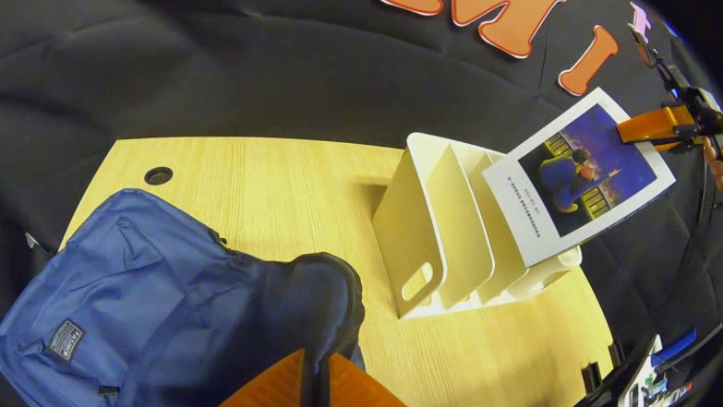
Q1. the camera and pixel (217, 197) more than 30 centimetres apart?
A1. yes

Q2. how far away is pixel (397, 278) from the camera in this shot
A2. roughly 45.3 centimetres

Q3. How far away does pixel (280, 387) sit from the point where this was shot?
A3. roughly 9.0 centimetres

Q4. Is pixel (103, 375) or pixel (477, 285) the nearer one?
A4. pixel (103, 375)

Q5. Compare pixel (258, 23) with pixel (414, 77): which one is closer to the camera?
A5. pixel (258, 23)

